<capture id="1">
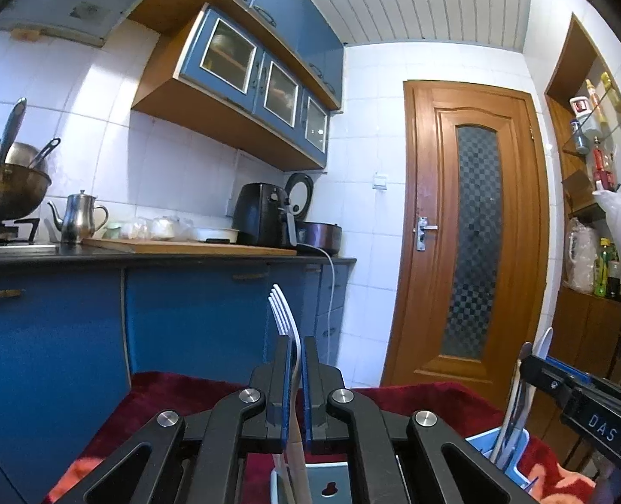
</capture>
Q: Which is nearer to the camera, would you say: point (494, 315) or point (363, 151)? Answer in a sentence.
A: Between point (494, 315) and point (363, 151), the lens is nearest to point (494, 315).
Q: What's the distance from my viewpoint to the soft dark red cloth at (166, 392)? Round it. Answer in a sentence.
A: In this image, the depth of the soft dark red cloth at (166, 392) is roughly 30 cm.
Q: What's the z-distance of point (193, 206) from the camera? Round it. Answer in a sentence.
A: Seen from the camera, point (193, 206) lies at a depth of 110 cm.
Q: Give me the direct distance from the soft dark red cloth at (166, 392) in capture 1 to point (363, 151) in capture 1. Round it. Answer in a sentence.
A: From the soft dark red cloth at (166, 392) in capture 1 to point (363, 151) in capture 1 it is 153 cm.
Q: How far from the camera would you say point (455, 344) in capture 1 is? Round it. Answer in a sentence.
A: The distance between the lens and point (455, 344) in capture 1 is 122 cm.
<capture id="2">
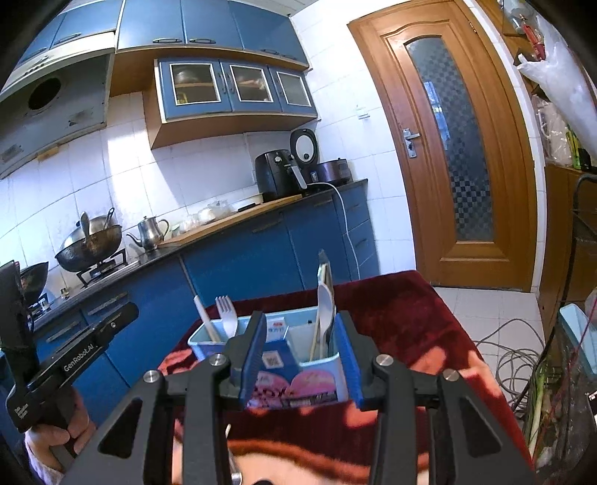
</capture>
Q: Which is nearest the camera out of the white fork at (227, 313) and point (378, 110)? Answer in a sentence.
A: Of point (378, 110) and the white fork at (227, 313), the one nearer the lens is the white fork at (227, 313).
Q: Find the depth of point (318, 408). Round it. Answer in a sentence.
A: Point (318, 408) has a depth from the camera of 24 cm.
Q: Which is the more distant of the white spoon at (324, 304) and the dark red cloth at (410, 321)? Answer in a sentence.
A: Comparing the white spoon at (324, 304) with the dark red cloth at (410, 321), the object at greater depth is the dark red cloth.
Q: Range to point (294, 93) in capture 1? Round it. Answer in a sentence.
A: From where the picture was taken, point (294, 93) in capture 1 is about 118 cm away.
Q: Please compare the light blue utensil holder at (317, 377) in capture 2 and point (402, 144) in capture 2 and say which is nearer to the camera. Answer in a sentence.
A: Comparing the light blue utensil holder at (317, 377) in capture 2 and point (402, 144) in capture 2, the smaller distance from the camera belongs to the light blue utensil holder at (317, 377) in capture 2.
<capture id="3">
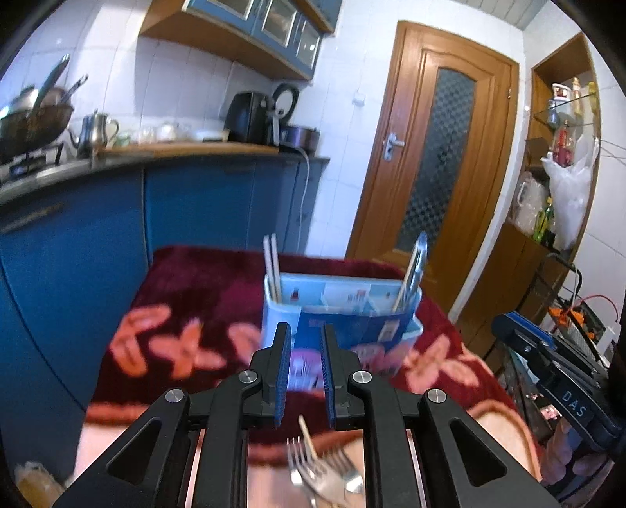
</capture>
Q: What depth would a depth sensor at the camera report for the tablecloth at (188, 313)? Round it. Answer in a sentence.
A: In camera coordinates, the tablecloth at (188, 313) has a depth of 32 cm.
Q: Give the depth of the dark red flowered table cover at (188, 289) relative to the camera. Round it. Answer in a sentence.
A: The dark red flowered table cover at (188, 289) has a depth from the camera of 36 cm.
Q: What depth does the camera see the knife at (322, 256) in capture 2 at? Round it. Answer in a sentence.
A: The knife at (322, 256) in capture 2 sits 26 cm from the camera.
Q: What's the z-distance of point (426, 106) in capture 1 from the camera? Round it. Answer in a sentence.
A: Measured from the camera, point (426, 106) in capture 1 is 130 cm away.
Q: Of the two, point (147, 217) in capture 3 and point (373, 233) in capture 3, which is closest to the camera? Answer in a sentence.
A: Between point (147, 217) in capture 3 and point (373, 233) in capture 3, the one closer to the camera is point (147, 217) in capture 3.
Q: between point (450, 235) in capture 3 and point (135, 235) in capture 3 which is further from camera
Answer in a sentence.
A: Between point (135, 235) in capture 3 and point (450, 235) in capture 3, the one that lies farther from the camera is point (450, 235) in capture 3.
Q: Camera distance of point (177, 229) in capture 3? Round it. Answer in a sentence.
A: Point (177, 229) in capture 3 has a depth from the camera of 60 cm.
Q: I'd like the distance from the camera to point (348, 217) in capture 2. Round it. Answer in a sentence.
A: Point (348, 217) in capture 2 appears at a camera distance of 133 cm.
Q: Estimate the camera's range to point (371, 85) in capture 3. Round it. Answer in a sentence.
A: As far as I can tell, point (371, 85) in capture 3 is 116 cm from the camera.
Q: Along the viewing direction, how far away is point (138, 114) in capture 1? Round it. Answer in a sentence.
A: As far as I can tell, point (138, 114) in capture 1 is 77 cm from the camera.
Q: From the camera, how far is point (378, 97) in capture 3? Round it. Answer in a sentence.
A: From the lens, point (378, 97) in capture 3 is about 118 cm away.
